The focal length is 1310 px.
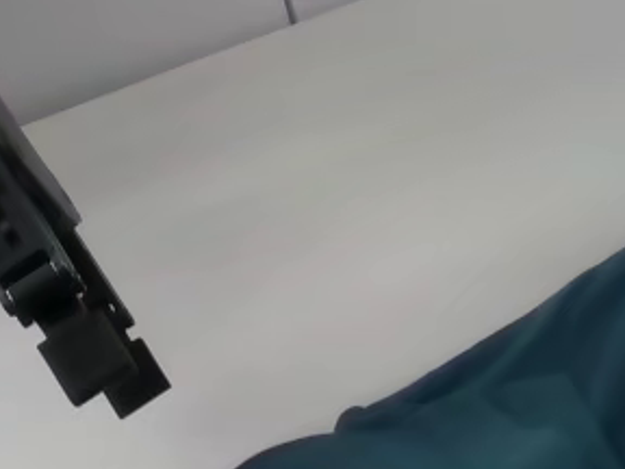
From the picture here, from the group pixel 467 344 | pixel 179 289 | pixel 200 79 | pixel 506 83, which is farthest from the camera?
pixel 200 79

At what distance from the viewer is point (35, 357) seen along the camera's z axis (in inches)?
20.83

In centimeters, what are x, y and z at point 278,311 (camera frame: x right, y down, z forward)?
(-1.3, 3.0, 51.3)

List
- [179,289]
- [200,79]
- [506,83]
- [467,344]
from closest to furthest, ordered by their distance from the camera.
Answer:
1. [467,344]
2. [179,289]
3. [506,83]
4. [200,79]

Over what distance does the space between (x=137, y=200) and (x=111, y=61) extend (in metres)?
0.158

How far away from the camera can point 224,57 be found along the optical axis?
2.458ft

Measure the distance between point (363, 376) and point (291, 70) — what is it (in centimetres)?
28.3

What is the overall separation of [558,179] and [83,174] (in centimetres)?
24.7

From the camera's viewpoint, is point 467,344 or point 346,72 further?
point 346,72

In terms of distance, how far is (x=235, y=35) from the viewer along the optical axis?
76.9 centimetres

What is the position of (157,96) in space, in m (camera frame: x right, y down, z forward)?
(-0.086, -0.076, 0.723)

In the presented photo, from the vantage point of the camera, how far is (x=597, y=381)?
0.420 metres

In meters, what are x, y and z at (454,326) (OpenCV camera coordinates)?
(0.051, 0.033, 0.476)

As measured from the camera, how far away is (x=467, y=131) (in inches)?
23.60

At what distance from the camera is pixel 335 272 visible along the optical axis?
0.527m

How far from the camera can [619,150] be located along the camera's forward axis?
55.1 centimetres

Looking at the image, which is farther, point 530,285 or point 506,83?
point 506,83

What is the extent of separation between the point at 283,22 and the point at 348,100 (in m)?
0.135

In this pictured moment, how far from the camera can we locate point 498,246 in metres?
0.513

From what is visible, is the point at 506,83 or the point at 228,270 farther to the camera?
the point at 506,83

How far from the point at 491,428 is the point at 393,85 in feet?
0.932

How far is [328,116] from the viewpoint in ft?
2.127

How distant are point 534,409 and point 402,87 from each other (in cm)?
27.3
